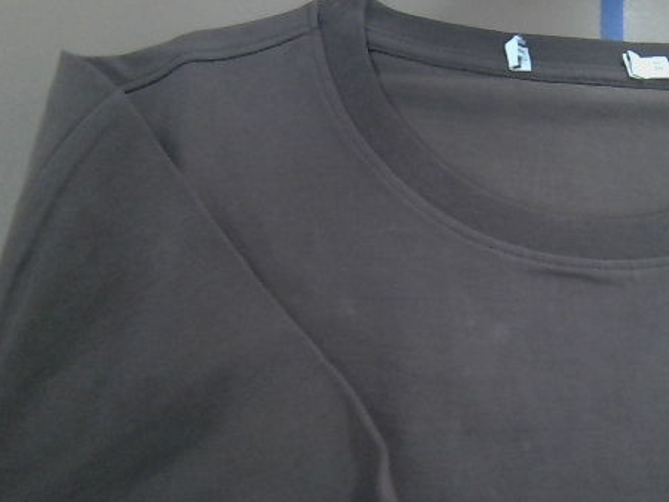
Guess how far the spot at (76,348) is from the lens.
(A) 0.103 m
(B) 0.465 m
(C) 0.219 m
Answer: C
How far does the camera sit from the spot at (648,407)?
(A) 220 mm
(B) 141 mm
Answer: A
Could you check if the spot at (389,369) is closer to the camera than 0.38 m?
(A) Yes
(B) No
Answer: A
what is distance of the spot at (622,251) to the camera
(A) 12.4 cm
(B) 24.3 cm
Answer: B
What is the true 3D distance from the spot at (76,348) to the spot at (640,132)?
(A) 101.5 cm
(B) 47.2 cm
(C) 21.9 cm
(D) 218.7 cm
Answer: C
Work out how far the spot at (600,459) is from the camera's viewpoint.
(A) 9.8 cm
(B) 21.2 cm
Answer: B
